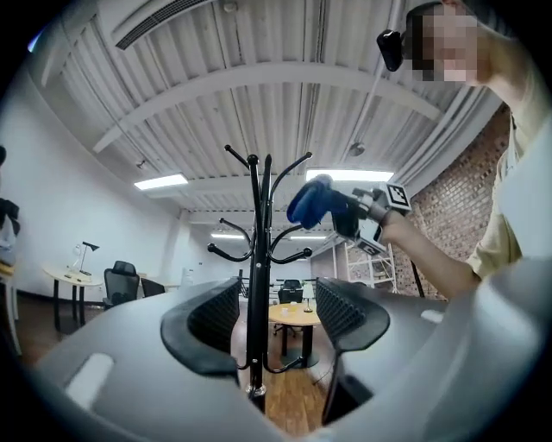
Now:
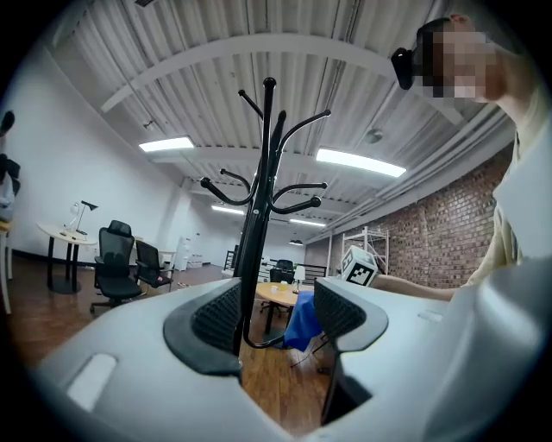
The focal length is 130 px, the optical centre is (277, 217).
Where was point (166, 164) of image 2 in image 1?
[163, 199]
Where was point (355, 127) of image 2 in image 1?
[338, 141]
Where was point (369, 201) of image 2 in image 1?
hidden
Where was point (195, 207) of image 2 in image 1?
[195, 237]
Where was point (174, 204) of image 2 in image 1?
[174, 236]
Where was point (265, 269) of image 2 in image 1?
[272, 291]
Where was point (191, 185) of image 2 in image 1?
[189, 216]
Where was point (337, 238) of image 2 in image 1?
[340, 247]
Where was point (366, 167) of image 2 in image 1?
[354, 178]
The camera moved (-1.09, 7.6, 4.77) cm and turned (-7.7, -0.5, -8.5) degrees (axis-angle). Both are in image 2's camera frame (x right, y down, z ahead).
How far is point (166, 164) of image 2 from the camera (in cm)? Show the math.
Match in image 1: (163, 199)
Lens distortion: too large to triangulate
Depth ≈ 270.1 cm
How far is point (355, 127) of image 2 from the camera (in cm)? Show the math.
Match in image 1: (338, 141)
Lens distortion: too large to triangulate
Depth ≈ 138.0 cm
